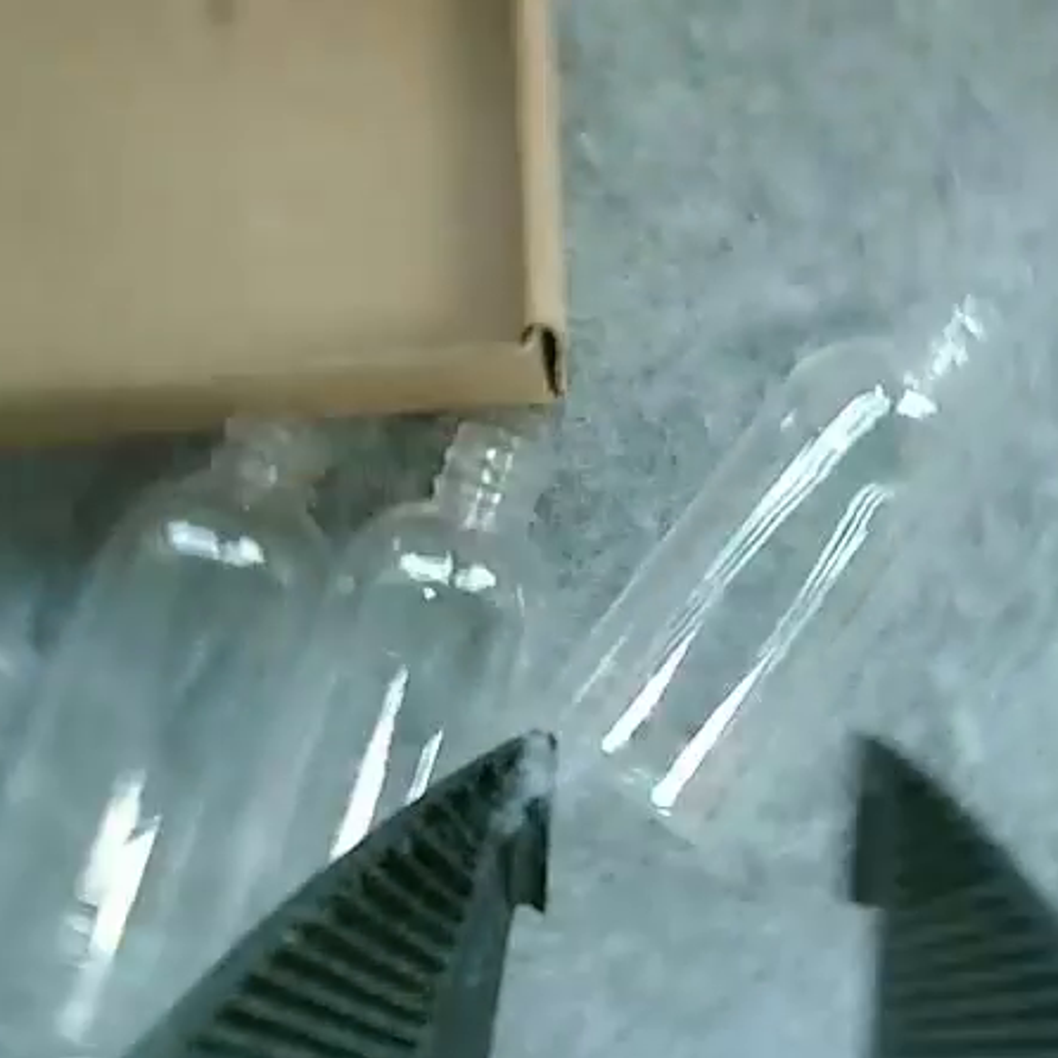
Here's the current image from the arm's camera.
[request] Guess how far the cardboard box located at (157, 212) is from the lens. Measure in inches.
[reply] The depth is 8.7 in.
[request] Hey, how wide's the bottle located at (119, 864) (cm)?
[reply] I'd estimate 4.9 cm.
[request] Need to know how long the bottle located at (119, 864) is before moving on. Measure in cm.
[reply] About 12.6 cm, I think.
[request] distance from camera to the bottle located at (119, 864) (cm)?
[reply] About 20.5 cm.
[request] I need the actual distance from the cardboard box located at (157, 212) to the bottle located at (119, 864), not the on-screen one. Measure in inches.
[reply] Roughly 5.1 in in a straight line.
